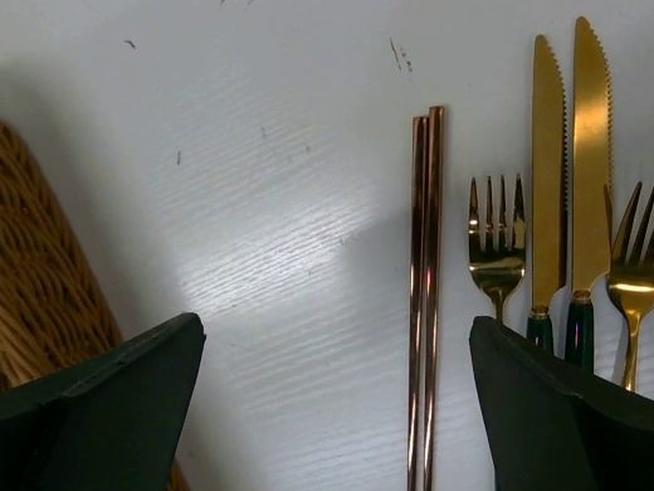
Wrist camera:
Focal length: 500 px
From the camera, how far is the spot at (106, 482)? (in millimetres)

94 mm

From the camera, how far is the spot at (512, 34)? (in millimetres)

203 mm

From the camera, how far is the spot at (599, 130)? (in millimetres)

197 mm

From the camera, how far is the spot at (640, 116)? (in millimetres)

194 mm

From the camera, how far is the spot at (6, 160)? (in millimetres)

253 mm

